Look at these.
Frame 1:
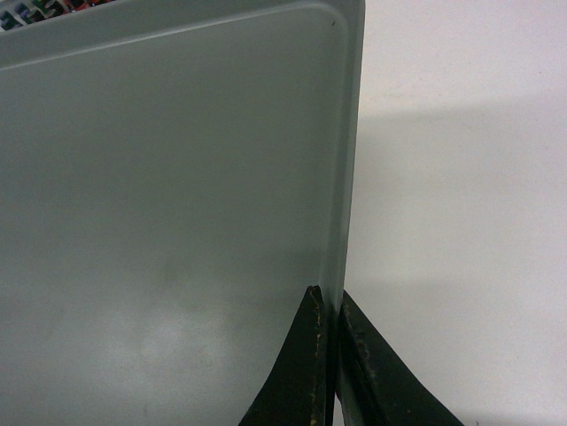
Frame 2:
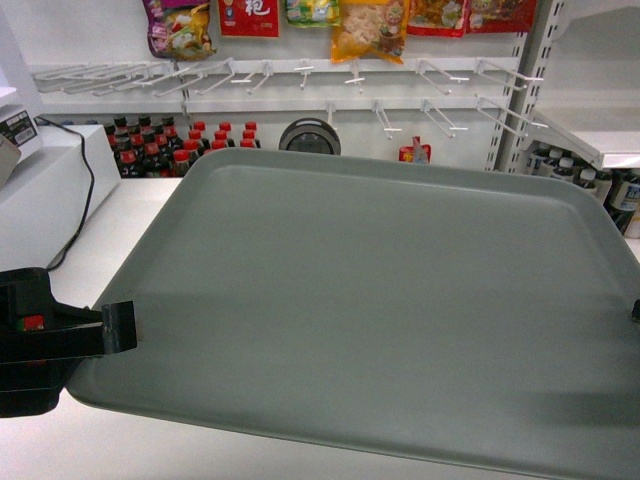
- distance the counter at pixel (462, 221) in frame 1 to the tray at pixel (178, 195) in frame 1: 19 cm
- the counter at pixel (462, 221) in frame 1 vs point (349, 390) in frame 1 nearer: point (349, 390) in frame 1
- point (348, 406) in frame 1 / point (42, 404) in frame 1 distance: 11 cm
